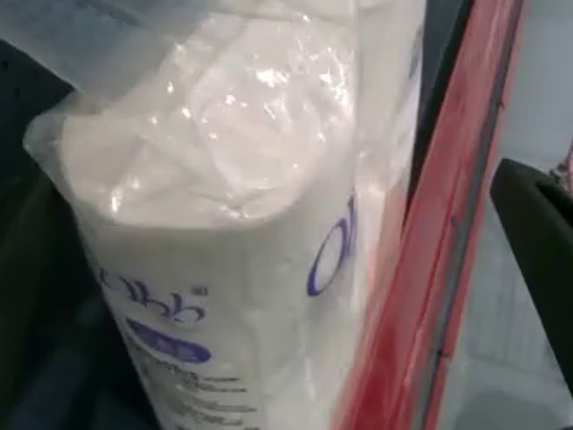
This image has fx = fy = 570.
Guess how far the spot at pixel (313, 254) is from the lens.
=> 13.3 centimetres
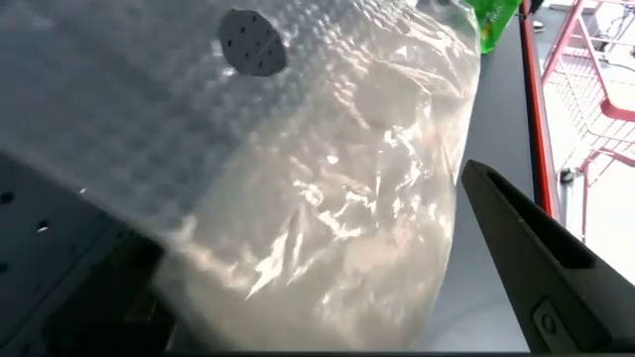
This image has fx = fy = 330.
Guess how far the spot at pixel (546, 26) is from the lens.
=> 220.3 centimetres
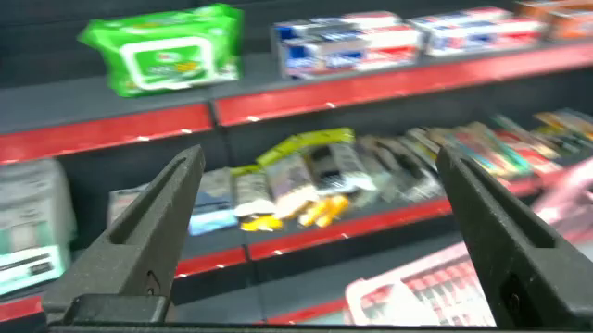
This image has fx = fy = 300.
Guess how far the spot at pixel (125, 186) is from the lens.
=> 89.9 centimetres
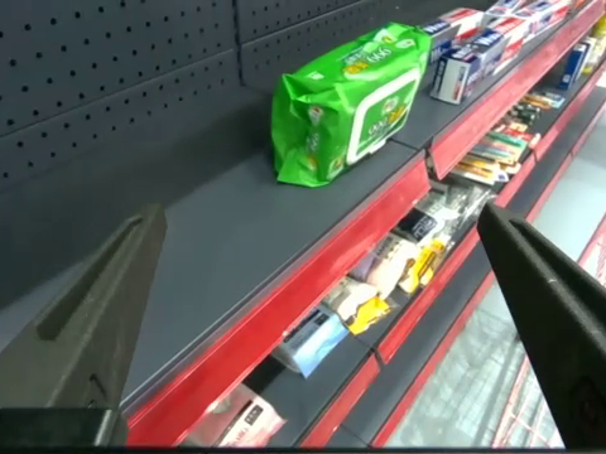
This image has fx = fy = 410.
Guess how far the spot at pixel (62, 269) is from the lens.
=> 34.0 centimetres
